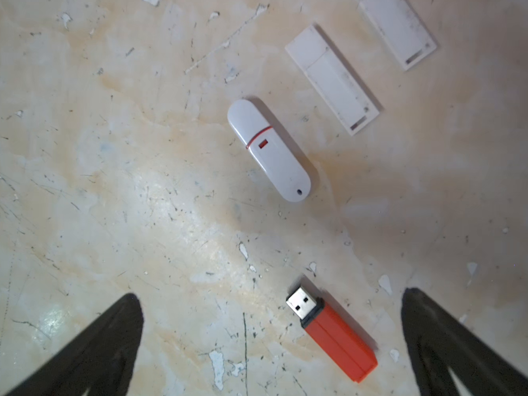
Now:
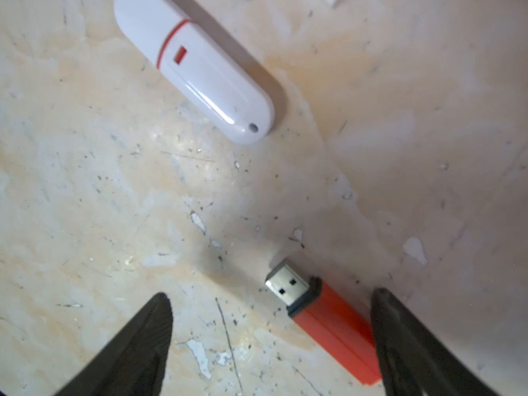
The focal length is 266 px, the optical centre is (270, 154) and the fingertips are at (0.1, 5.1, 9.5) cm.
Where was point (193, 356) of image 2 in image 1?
[211, 367]
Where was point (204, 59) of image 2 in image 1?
[277, 148]
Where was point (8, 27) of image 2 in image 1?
[142, 101]
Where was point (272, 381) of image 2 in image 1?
[275, 391]
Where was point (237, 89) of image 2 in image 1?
[294, 168]
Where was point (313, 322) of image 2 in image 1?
[318, 331]
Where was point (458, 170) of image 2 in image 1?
[411, 235]
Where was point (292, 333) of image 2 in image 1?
[297, 346]
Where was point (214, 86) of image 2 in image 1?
[280, 164]
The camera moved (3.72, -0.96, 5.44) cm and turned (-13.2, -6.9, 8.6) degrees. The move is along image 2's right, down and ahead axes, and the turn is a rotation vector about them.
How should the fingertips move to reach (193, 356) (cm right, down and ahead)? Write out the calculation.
Match in image 1: (211, 367)
Lens distortion: small
With the camera's turn undone = (211, 367) rotated by (13.2, 6.9, -8.6) degrees = (273, 282)
Parallax in x = 273 - 193 = 80 px
Pixels from centre = 273 - 270 = 3 px
Depth = (focal length × move right - pixels from centre × move ahead) / parallax = (266 × 3.72 - 3 × 5.44) / 80 = (989.52 - 16.32) / 80 = 973.2 / 80 = 12.2 cm
Right of the camera ≈ -3.5 cm
Down from the camera ≈ 8.7 cm
From the fingertips = (right, down, depth) - fingertips = (-3.5, 8.7, 12.2) - (0.1, 5.1, 9.5) = (-3.6, 3.6, 2.7) cm
If I closed now, would that point be between the fingertips? no
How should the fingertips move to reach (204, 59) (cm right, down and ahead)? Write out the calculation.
Match in image 1: (277, 148)
Lens distortion: small
With the camera's turn undone = (277, 148) rotated by (13.2, 6.9, -8.6) degrees = (304, 81)
Parallax in x = 304 - 204 = 100 px
Pixels from centre = 304 - 270 = 34 px
Depth = (focal length × move right - pixels from centre × move ahead) / parallax = (266 × 3.72 - 34 × 5.44) / 100 = (989.52 - 184.96) / 100 = 804.56 / 100 = 8.0 cm
Right of the camera ≈ -2.0 cm
Down from the camera ≈ -2.7 cm
From the fingertips = (right, down, depth) - fingertips = (-2.0, -2.7, 8.0) - (0.1, 5.1, 9.5) = (-2.1, -7.8, -1.5) cm
If I closed now, would that point be between the fingertips? no
